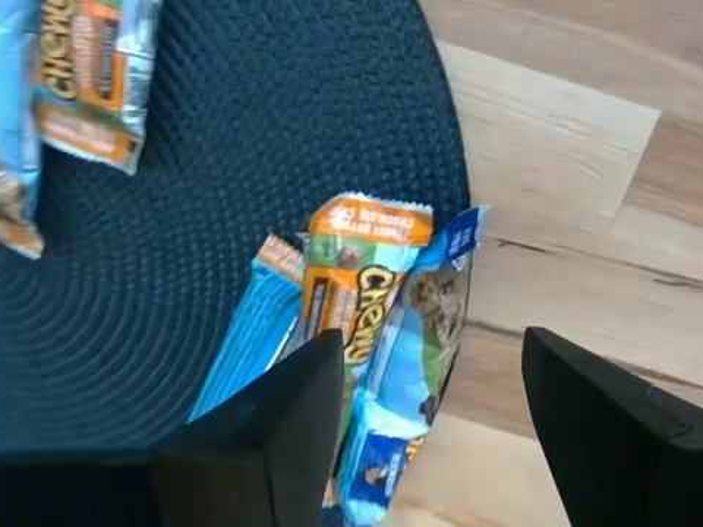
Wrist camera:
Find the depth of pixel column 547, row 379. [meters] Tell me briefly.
0.087 m, roughly.
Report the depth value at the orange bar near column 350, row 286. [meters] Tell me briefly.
It's 0.150 m away.
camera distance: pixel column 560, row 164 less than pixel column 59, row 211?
Yes.
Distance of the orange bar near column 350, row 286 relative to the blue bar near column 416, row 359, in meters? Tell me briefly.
Roughly 0.033 m.
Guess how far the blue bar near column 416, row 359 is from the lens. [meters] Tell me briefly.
0.156 m, roughly.
